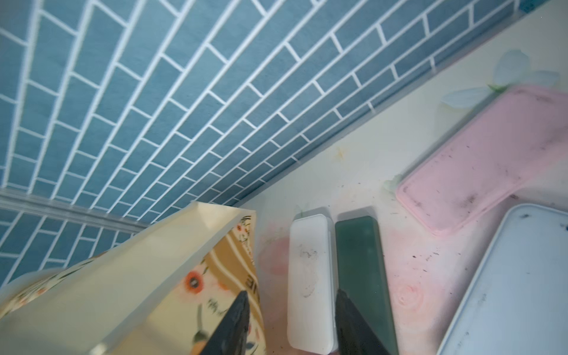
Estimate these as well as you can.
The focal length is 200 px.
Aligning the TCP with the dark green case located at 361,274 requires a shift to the right.
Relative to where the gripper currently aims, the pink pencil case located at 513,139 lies 0.271 m right and 0.025 m up.
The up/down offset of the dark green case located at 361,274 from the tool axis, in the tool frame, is 0.158 m down.
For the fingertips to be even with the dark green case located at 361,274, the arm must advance 0.147 m.
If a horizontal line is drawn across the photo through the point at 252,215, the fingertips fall below it.
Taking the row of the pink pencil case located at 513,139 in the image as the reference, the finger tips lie below it.
